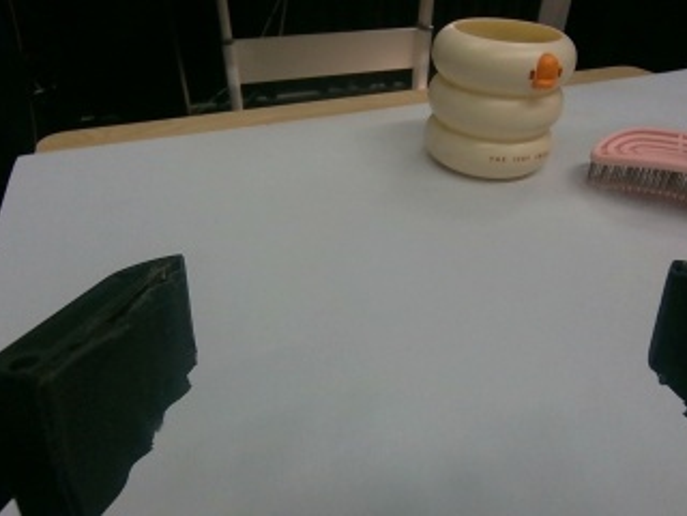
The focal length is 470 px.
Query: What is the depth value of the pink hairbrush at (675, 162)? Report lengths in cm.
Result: 31.0
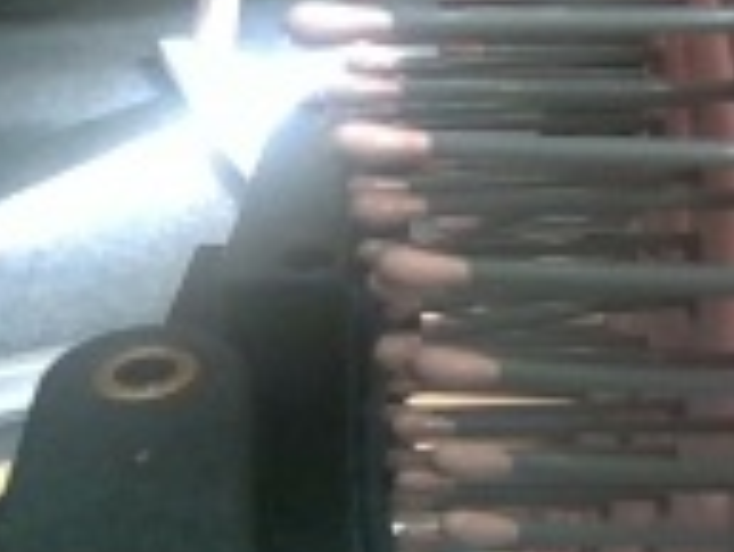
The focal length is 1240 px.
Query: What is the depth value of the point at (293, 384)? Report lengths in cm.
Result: 8.1
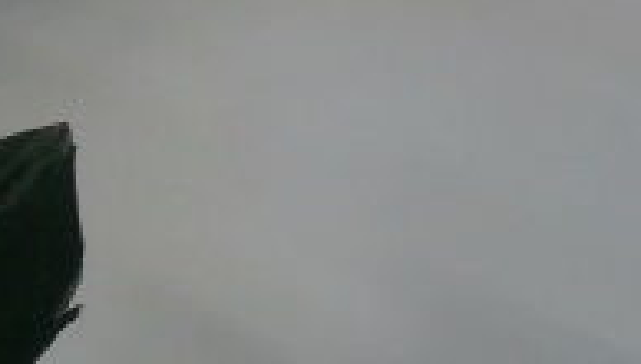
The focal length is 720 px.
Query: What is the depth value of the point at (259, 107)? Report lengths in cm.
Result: 25.6
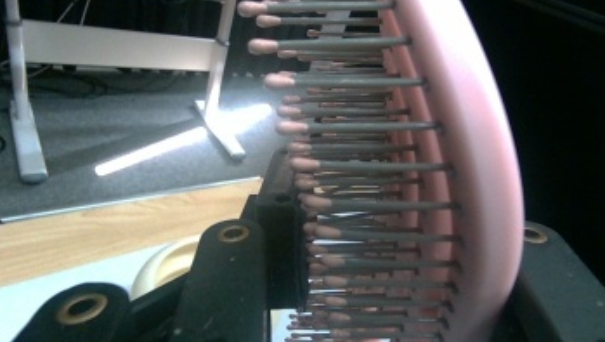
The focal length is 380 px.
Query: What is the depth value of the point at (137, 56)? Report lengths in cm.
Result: 154.8
